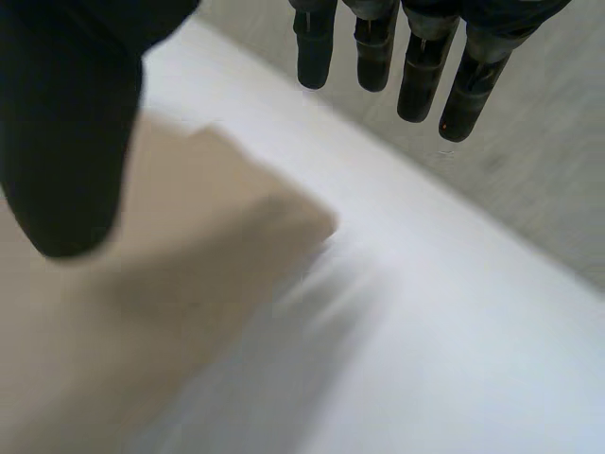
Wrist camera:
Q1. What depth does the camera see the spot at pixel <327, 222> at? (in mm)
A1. Depth: 353 millimeters.

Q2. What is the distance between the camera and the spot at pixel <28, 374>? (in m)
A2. Somewhere near 0.158 meters.

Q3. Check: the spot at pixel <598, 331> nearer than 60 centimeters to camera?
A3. Yes

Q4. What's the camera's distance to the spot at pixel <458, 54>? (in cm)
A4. Looks like 54.6 centimeters.

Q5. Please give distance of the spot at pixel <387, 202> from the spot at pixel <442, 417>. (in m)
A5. Looks like 0.266 meters.

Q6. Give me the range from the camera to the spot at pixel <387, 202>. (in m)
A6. The depth is 0.451 meters.

